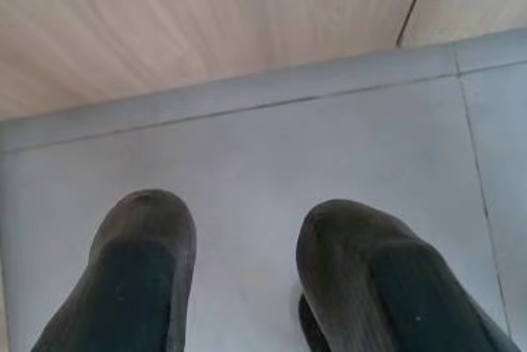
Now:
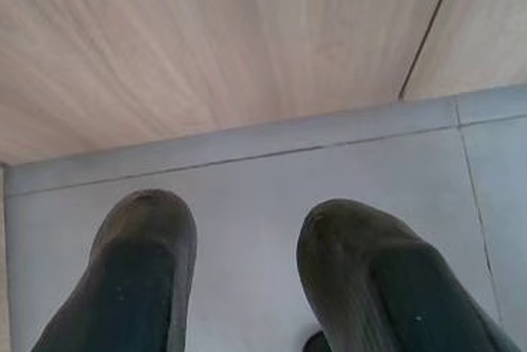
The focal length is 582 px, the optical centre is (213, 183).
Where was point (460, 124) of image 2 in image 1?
[459, 72]
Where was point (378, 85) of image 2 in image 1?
[375, 30]
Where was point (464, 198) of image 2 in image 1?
[462, 148]
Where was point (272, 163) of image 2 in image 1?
[266, 114]
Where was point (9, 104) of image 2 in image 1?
out of view
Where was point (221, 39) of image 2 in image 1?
out of view
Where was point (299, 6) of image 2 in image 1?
out of view
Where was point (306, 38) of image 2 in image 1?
out of view
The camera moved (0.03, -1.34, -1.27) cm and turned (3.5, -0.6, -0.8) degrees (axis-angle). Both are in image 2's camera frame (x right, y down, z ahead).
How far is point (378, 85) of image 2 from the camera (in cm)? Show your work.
In image 1: (375, 30)
Lens distortion: small
Corrected for the turn = (375, 30) rotated by (-3.5, 0.6, 0.8) degrees = (381, 69)
Parallax in y = 69 - 85 = -16 px
Pixels from centre = 69 - 183 = -114 px
Depth = (focal length · move down - pixels from centre · move ahead) / parallax = (582 · (-1.34) - (-114) · (-1.27)) / (-16) = (-779.88 - 144.78) / (-16) = -924.66 / (-16) = 57.8 cm
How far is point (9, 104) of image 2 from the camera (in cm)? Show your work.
In image 1: out of view, so can't triangulate
Depth by eye ≈ 51.4 cm
